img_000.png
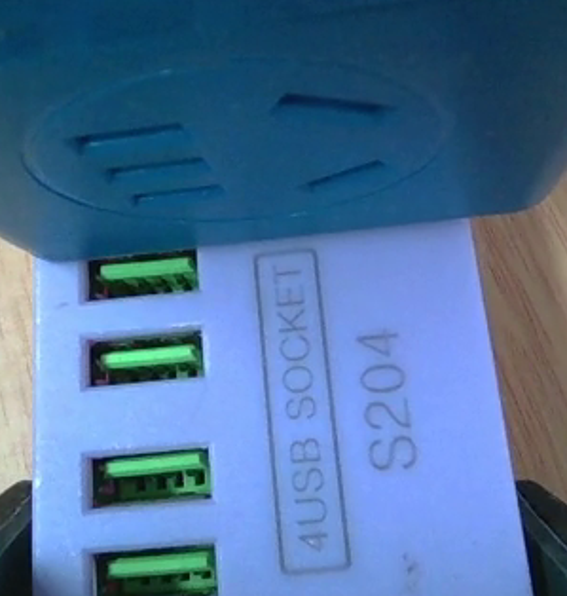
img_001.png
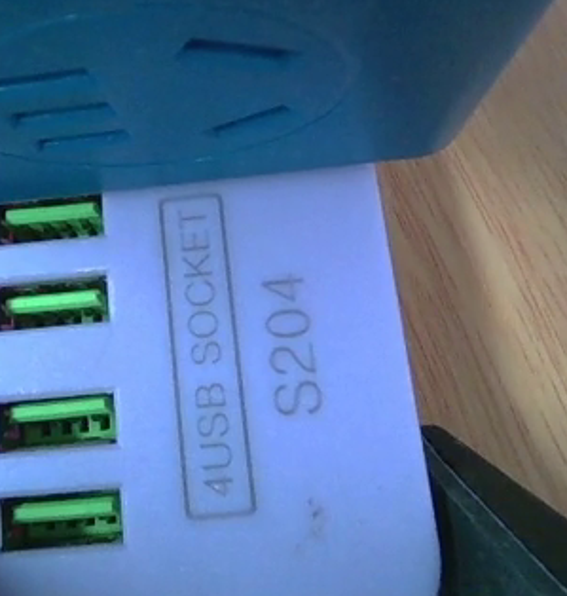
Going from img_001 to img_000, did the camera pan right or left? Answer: left
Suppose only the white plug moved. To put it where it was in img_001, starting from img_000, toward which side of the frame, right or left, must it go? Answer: left
